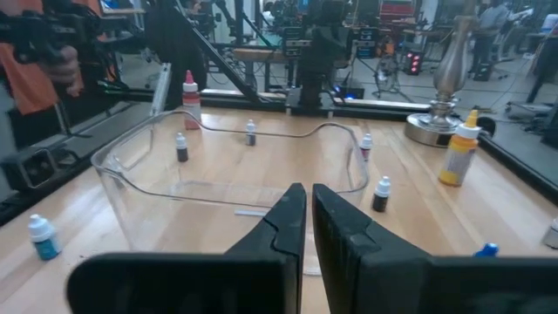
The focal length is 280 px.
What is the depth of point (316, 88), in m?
0.703
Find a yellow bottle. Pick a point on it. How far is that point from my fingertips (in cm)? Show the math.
Where the fingertips would meet: pixel (306, 205), depth ≈ 10.9 cm
Yellow bottle: pixel (464, 143), depth ≈ 41.2 cm
Forward = object depth - fingertip depth = 41.2 - 10.9 = 30.3 cm
Right of the fingertips ≈ 26.2 cm
Down from the fingertips ≈ -3.9 cm
Total distance = √(forward² + right² + down²) = √(30.3² + 26.2² + (-3.9)²) = 40.2 cm
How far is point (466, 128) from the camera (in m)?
0.407
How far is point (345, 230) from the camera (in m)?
0.071
